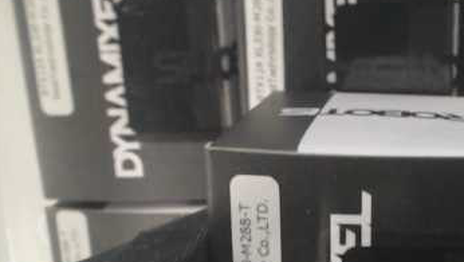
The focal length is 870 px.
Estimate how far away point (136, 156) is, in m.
0.183
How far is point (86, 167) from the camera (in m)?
0.185
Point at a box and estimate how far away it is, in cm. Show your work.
Pixel: (126, 24)
Edge pixels: (25, 77), (231, 64)
Size in pixels = √((231 - 25)² + (77 - 64)²) = 206 px
Real size ≈ 4.4 cm
Depth = focal length · real size / size in pixels = 870 · 4.4 / 206 = 18.6 cm
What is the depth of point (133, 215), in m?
0.188
